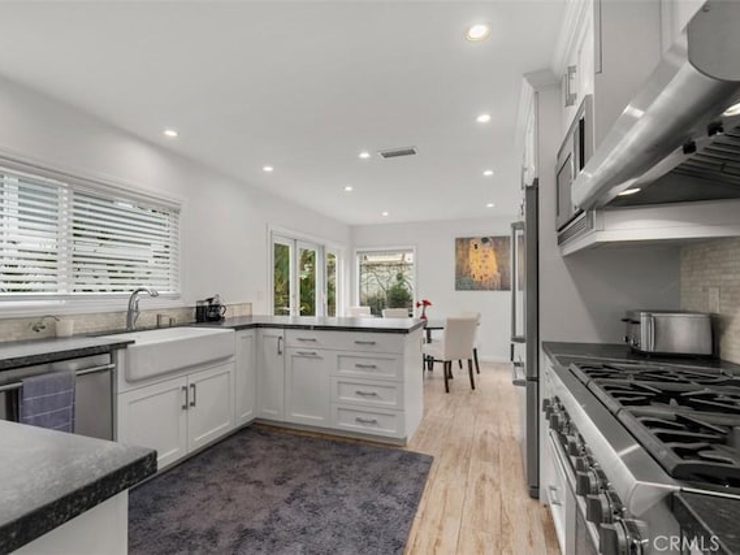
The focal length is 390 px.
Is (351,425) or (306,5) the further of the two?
(351,425)

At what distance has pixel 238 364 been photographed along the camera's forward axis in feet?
10.3

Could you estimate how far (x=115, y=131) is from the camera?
285 centimetres

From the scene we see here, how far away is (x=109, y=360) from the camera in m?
2.10

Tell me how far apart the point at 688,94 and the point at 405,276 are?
655cm

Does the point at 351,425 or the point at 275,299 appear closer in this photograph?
the point at 351,425

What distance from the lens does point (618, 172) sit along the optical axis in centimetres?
111

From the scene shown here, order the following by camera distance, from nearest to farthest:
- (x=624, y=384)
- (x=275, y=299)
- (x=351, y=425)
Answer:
1. (x=624, y=384)
2. (x=351, y=425)
3. (x=275, y=299)

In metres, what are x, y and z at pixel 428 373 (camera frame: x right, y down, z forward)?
(0.82, 1.36, 5.48)

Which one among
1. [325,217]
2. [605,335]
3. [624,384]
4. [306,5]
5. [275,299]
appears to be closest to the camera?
[624,384]

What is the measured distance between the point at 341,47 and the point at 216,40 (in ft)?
2.05

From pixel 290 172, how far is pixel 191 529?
10.5 feet

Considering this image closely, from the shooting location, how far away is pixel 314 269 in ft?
20.7

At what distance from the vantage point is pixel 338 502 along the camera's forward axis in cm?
216

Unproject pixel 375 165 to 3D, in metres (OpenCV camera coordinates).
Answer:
(0.05, -1.11, 3.86)

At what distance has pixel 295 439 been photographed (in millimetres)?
3040

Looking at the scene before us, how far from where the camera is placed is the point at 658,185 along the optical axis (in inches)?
54.2

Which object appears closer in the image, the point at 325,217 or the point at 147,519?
the point at 147,519

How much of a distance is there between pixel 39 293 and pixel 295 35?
220cm

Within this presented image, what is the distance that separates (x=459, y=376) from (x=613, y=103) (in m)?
4.34

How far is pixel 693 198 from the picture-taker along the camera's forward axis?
4.79 feet

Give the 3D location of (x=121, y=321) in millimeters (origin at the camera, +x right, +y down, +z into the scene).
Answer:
(-1890, 337, 2868)

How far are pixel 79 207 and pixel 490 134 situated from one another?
311 cm
